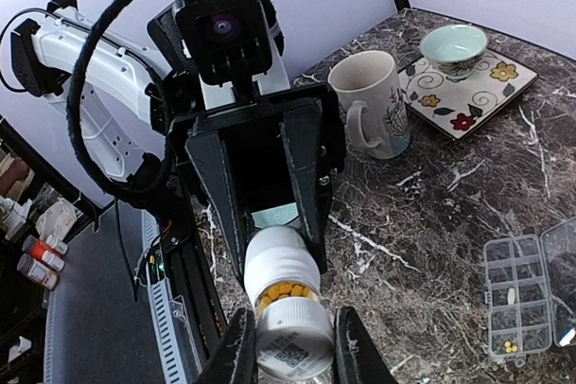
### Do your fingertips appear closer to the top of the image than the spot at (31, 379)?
yes

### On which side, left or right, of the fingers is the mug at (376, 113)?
right

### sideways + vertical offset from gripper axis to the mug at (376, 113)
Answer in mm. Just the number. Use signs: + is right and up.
[103, -34]

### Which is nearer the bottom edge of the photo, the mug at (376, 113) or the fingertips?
the fingertips

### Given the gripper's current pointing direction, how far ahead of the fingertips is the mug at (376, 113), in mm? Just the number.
321

